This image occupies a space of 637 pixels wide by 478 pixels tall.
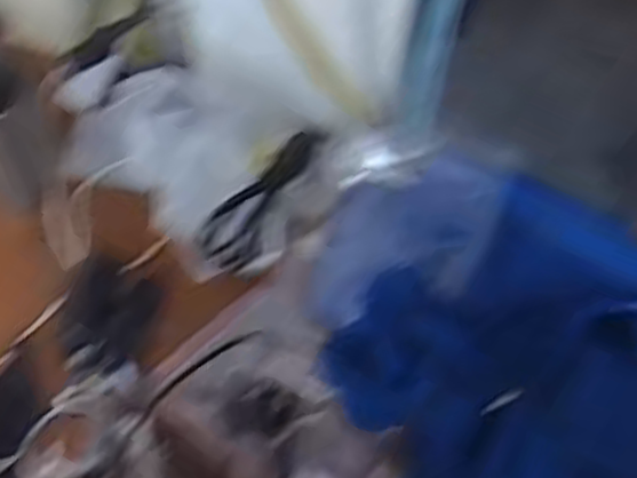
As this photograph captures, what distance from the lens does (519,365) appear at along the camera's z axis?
55.1 cm

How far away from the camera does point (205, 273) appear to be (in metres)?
0.63

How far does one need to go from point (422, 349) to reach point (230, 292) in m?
0.14

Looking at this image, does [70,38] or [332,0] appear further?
[70,38]

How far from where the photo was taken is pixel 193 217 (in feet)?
2.15

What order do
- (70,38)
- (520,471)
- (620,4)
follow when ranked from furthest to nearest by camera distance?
(620,4) → (70,38) → (520,471)

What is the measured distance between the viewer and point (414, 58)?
3.515 ft

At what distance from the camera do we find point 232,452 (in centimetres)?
57.6

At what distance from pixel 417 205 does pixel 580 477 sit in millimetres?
214

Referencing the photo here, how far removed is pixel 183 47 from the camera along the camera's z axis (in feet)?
2.30

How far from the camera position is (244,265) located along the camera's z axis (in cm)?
63.4

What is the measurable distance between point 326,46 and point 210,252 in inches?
6.26

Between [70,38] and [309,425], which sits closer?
[309,425]

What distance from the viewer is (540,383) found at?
0.55 meters

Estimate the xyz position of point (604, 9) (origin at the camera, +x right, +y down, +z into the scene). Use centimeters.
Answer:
(44.3, -36.1, 156.1)

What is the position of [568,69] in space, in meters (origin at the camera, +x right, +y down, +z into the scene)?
(0.407, -0.280, 1.626)

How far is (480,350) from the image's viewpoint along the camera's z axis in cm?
55.1

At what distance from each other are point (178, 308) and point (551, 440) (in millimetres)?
247

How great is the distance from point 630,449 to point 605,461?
18 mm

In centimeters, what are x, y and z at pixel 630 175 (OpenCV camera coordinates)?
(48.5, -9.8, 155.4)

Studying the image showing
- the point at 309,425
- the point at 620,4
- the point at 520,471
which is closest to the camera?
the point at 520,471

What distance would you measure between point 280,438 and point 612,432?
192mm
